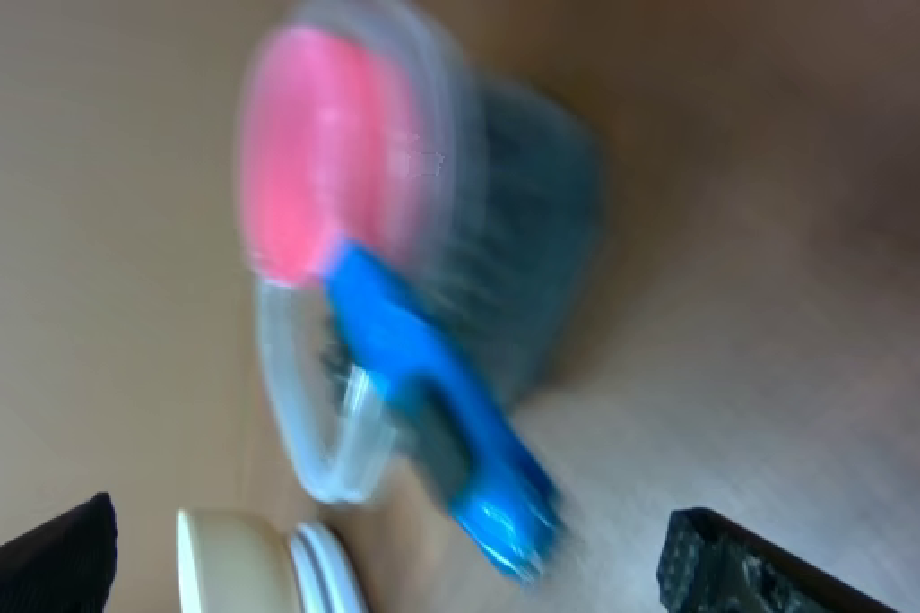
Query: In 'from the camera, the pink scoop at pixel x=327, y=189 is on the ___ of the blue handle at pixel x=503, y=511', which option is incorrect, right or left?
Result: Right.
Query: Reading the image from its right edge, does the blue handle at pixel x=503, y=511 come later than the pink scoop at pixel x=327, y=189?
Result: No.
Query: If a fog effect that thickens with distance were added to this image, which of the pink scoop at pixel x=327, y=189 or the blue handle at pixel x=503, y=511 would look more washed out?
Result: The pink scoop.
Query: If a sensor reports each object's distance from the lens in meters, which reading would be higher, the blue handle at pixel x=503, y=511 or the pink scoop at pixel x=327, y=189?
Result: The pink scoop.
